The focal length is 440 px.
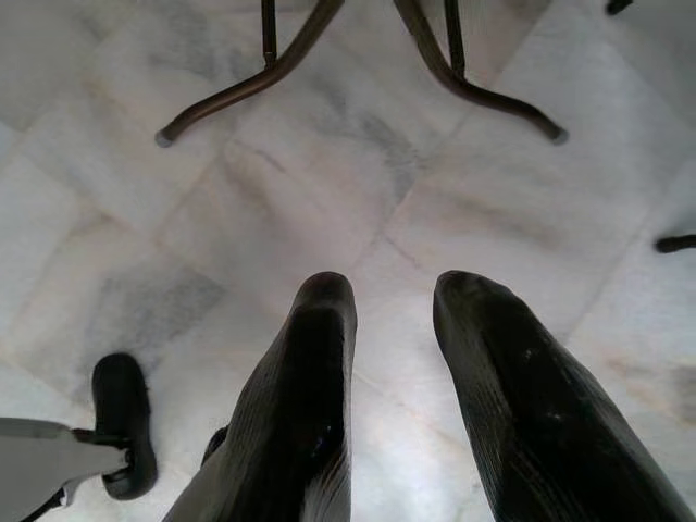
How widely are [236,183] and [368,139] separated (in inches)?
8.65

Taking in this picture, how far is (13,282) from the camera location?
25.35 inches

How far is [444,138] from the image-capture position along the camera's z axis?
70.6 cm

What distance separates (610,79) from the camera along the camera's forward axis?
2.663 feet

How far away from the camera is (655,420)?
651 mm

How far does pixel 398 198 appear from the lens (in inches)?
27.07

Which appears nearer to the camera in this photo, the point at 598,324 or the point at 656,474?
the point at 656,474

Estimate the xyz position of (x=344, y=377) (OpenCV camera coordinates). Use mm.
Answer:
(-1, 18, 65)

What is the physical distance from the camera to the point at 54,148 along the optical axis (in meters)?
0.684

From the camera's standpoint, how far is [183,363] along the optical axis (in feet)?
2.077

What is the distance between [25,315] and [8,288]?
5.0 cm

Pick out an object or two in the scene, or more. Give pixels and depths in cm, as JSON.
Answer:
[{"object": "pale marble floor", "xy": [326, 196], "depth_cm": 68.5}]

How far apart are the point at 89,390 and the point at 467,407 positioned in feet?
2.263

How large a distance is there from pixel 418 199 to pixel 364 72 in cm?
23.2

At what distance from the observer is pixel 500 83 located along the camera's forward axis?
0.737 metres

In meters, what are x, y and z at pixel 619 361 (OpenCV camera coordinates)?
(0.412, 0.161, 0.663)

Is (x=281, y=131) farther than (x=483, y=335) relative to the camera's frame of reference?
Yes

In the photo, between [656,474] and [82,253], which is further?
[82,253]
